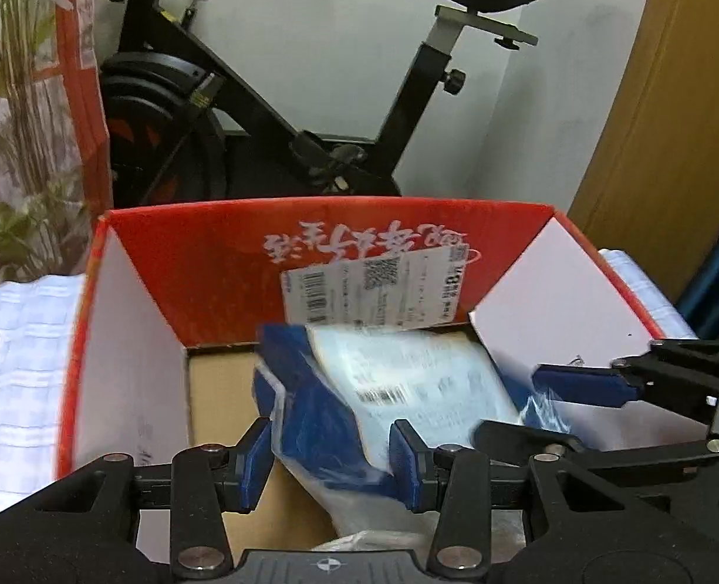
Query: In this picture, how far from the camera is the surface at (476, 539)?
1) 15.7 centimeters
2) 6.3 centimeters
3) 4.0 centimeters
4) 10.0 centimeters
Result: 2)
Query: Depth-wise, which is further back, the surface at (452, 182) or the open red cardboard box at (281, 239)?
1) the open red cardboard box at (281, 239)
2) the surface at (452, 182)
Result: 2)
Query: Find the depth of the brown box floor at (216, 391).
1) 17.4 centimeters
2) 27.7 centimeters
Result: 2)
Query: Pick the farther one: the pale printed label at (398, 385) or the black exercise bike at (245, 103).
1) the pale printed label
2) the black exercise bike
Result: 2)
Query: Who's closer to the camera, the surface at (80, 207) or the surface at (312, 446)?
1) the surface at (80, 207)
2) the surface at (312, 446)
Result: 2)
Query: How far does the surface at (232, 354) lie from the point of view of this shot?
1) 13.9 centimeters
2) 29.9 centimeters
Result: 2)
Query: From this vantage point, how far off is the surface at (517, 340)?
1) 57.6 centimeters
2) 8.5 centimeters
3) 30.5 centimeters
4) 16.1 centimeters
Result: 3)
